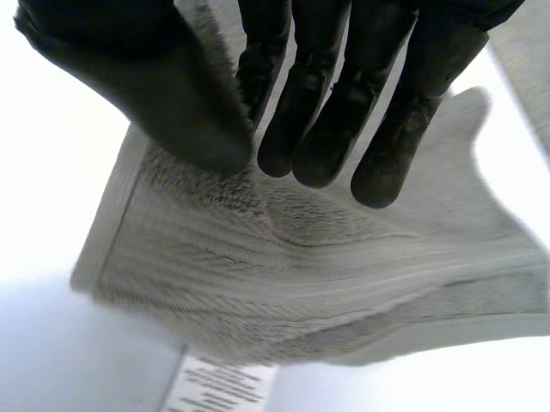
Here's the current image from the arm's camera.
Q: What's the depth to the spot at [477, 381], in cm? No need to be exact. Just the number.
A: 31
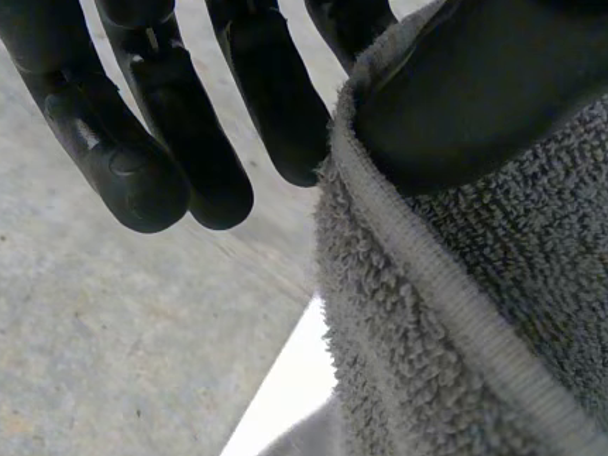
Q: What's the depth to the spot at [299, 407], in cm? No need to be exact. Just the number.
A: 50
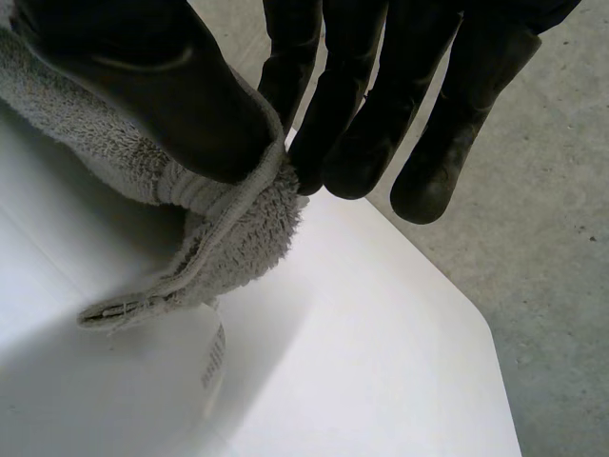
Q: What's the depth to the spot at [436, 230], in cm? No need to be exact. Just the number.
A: 66
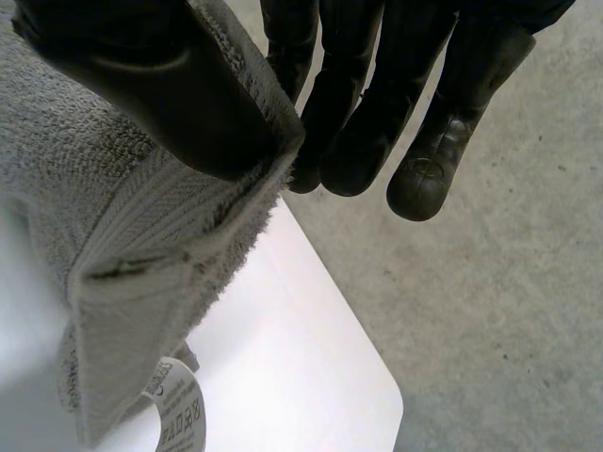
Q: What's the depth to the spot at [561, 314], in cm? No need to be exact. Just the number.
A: 61
